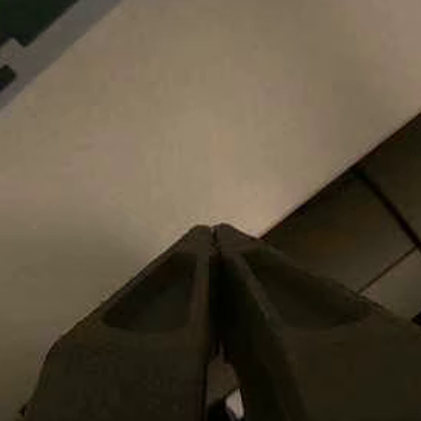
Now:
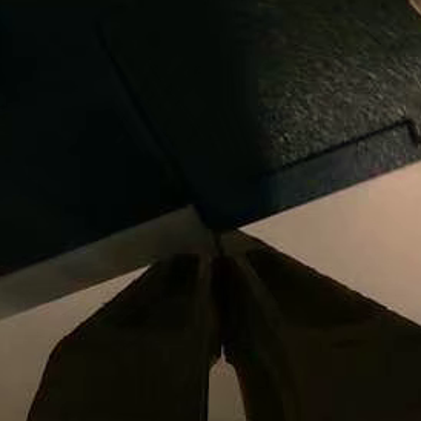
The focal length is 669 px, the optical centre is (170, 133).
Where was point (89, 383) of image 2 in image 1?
on the gripper
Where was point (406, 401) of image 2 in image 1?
on the gripper
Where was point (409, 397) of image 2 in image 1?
on the gripper
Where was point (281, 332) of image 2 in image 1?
on the gripper
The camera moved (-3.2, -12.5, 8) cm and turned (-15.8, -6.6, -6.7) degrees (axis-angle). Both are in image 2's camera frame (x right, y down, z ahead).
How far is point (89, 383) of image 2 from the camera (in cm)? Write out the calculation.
Match in image 1: it moves with the camera, so can't triangulate
Depth ≈ 7.5 cm
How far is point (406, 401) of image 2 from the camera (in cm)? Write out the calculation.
Match in image 1: it moves with the camera, so can't triangulate
Depth ≈ 7.2 cm
